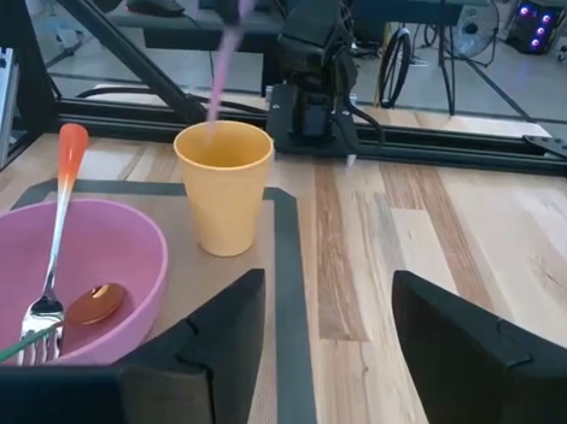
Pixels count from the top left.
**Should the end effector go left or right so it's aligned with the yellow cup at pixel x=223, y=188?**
Left

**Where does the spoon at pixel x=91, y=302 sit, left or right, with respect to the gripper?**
Left

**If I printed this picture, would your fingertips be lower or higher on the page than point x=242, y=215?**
Lower

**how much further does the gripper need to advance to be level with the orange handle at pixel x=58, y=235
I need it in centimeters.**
16.7 cm

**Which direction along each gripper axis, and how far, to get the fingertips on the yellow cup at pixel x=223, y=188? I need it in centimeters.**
6.4 cm to the left, then 2.9 cm down, then 19.6 cm forward

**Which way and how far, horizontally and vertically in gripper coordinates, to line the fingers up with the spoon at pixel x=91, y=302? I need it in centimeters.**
16.5 cm to the left, then 10.8 cm down

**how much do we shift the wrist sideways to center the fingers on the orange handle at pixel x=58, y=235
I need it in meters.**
0.183 m to the left

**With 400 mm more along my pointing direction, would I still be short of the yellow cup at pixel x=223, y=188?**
No

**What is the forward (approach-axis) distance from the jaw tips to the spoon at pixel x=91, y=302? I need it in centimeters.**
15.8 cm

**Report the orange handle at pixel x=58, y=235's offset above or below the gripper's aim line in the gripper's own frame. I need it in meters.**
0.056 m down

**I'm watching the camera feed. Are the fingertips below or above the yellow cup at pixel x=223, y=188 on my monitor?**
Below

